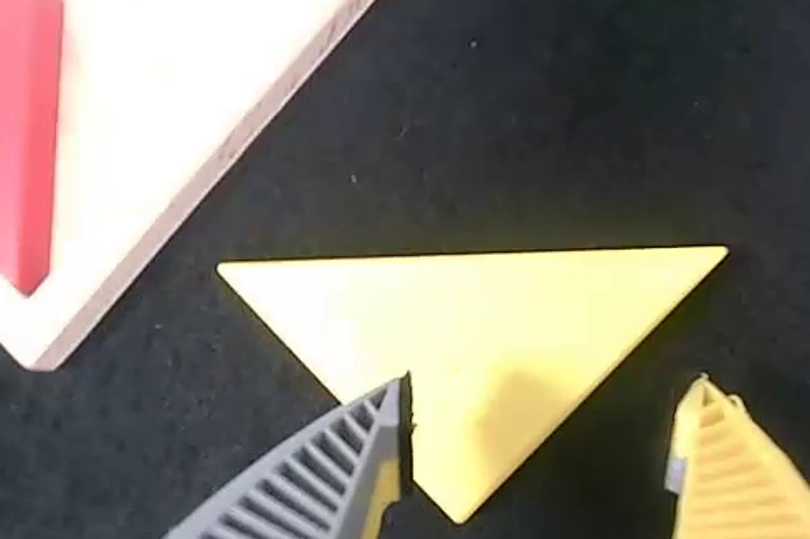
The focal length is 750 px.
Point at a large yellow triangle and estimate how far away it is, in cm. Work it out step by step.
Location: (505, 339)
Opposite edges: (473, 254), (481, 504)
Size in the image = sqrt((481 - 473)^2 + (504 - 254)^2) = 250 px
Real size: about 4.7 cm
Depth = focal length * real size / size in the image = 750 * 4.7 / 250 = 14.1 cm
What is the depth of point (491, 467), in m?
0.139
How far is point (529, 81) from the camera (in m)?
0.153
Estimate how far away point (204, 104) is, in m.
0.163
